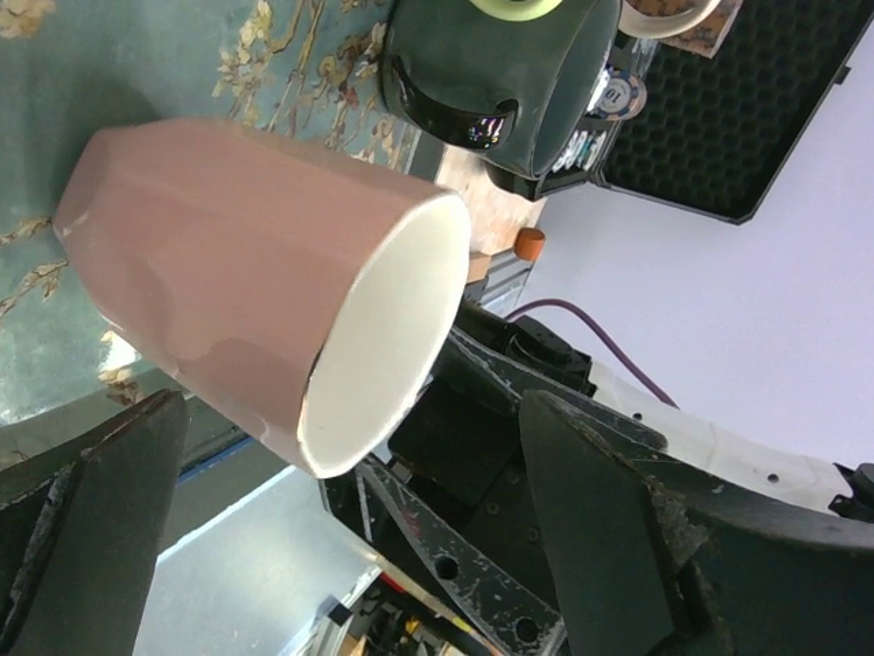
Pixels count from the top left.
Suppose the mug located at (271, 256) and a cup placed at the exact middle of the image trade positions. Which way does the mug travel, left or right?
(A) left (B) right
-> B
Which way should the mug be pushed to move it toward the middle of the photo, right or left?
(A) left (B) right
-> B
